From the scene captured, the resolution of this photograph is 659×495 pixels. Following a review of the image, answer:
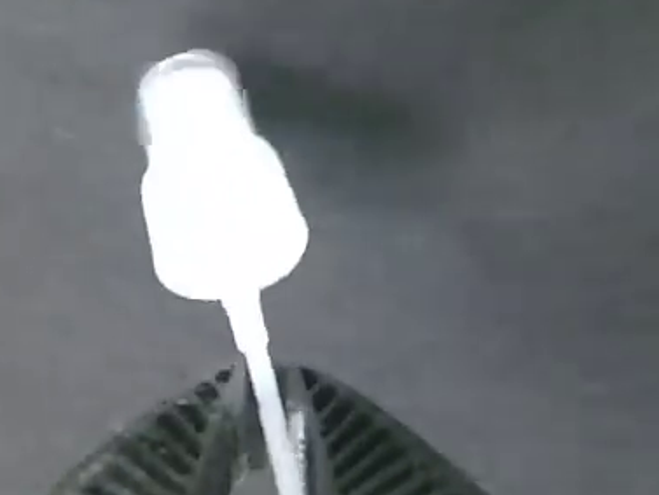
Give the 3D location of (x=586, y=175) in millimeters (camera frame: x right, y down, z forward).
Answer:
(48, -13, 148)

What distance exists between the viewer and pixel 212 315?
167mm

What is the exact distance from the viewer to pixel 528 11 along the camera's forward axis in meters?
0.141

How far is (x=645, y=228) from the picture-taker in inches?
5.92

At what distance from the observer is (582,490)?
17.1 centimetres

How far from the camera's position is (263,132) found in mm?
153

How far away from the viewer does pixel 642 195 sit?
14.9cm

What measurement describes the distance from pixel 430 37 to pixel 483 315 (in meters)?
0.056

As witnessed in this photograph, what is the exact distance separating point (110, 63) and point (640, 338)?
0.384 feet

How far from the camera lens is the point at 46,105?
15.7cm

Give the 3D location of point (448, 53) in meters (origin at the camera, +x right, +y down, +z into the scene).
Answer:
(0.022, -0.035, 0.144)

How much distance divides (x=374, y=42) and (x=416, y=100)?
0.042 feet

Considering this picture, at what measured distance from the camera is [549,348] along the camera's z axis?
0.527 feet

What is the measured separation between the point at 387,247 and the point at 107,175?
0.058 metres

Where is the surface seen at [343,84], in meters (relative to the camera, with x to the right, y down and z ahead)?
(0.003, -0.030, 0.148)

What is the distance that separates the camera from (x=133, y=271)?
0.545 feet

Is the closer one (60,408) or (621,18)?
(621,18)

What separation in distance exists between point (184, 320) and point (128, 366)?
1.8cm

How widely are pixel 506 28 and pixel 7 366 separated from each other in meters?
0.127
